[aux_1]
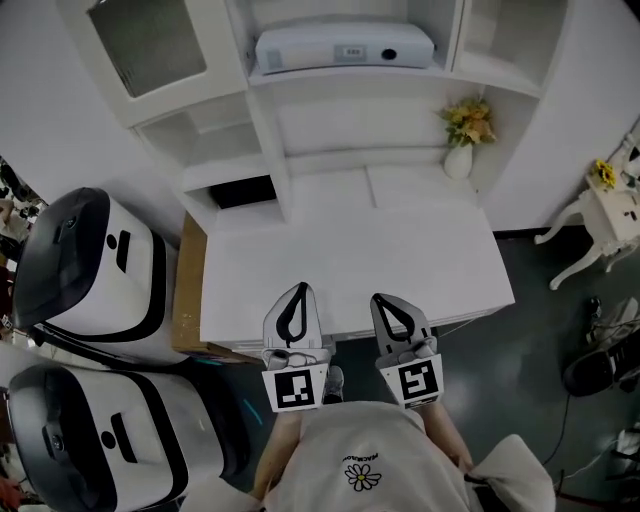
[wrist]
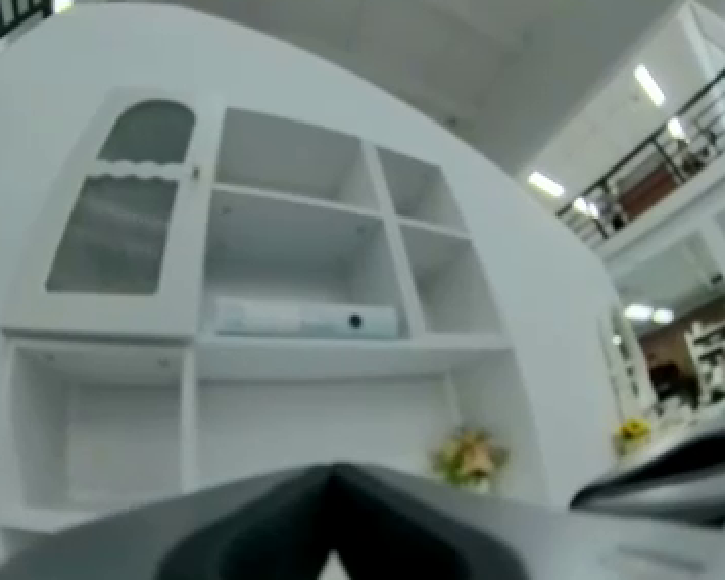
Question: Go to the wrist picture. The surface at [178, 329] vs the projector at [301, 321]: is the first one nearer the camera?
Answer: yes

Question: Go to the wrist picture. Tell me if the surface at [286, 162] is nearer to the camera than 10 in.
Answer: no

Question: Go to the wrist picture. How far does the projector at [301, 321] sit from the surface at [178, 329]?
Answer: 7.4 in

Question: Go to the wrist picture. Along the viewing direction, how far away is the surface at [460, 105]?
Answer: 210.9 in

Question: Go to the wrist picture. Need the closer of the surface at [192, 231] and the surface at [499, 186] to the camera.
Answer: the surface at [192, 231]

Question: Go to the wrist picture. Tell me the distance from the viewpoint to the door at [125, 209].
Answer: 17.4 in

